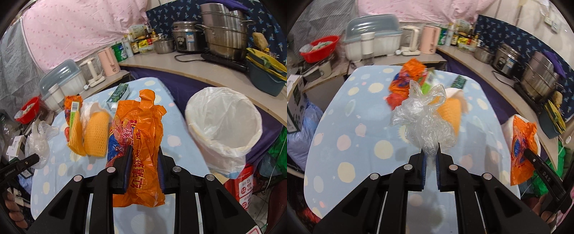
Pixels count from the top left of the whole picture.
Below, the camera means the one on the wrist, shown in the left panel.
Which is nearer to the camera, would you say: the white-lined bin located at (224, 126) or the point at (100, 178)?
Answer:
the point at (100, 178)
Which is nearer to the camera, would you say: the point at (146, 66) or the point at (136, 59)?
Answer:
the point at (146, 66)
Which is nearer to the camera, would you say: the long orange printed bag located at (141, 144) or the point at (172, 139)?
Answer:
the long orange printed bag located at (141, 144)
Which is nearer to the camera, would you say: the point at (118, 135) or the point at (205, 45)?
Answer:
the point at (118, 135)
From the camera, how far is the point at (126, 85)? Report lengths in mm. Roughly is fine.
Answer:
442 millimeters
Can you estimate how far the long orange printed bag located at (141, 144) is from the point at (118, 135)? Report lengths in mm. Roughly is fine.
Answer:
42 millimeters
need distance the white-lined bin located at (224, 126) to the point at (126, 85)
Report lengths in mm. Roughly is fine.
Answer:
448 millimeters
